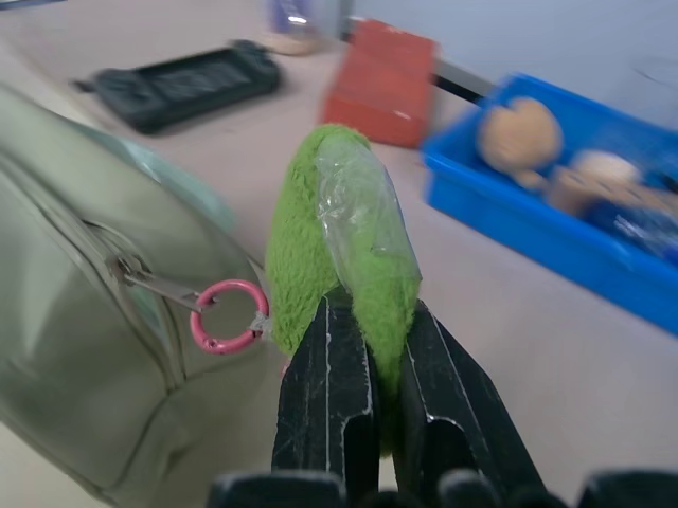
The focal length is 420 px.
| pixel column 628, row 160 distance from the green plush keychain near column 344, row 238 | 42.6cm |
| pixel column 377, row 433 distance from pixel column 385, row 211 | 4.3cm |
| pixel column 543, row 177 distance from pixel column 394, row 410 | 43.6cm |
